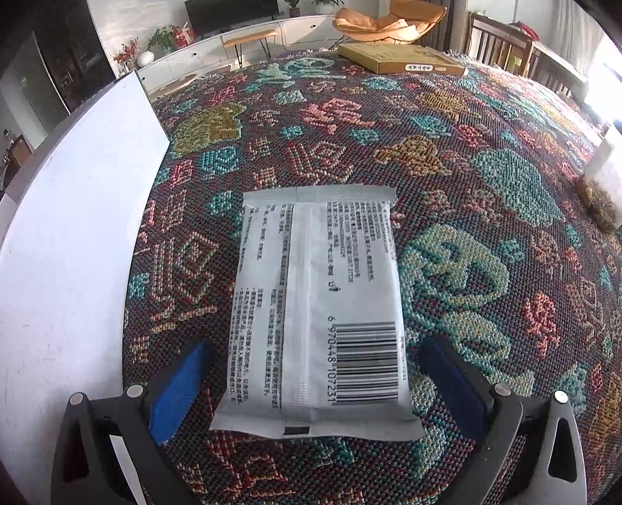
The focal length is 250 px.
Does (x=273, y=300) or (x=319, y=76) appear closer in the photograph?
(x=273, y=300)

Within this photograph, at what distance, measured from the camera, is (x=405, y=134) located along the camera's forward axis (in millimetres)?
186

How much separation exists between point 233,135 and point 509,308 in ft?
0.838

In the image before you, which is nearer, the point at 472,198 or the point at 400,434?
the point at 400,434

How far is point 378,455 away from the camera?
8.1cm

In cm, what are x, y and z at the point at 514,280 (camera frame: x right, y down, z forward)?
(12.6, 1.5, 11.5)

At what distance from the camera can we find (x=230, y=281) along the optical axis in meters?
0.131

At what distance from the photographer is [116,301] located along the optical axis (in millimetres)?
120

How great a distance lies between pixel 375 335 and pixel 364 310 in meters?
0.011

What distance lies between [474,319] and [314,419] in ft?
0.314

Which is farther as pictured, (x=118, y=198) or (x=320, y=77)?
(x=320, y=77)

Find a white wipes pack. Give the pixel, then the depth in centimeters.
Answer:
[319, 307], 9.5 centimeters

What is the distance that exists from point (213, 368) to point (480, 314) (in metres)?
0.144

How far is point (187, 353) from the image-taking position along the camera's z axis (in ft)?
0.301

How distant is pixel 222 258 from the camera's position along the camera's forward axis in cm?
13.9

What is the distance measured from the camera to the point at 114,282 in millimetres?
123

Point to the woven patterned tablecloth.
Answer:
(474, 159)

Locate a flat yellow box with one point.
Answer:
[401, 57]

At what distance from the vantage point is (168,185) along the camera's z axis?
0.181 metres

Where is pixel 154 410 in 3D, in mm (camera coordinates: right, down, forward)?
(-50, 49, 55)
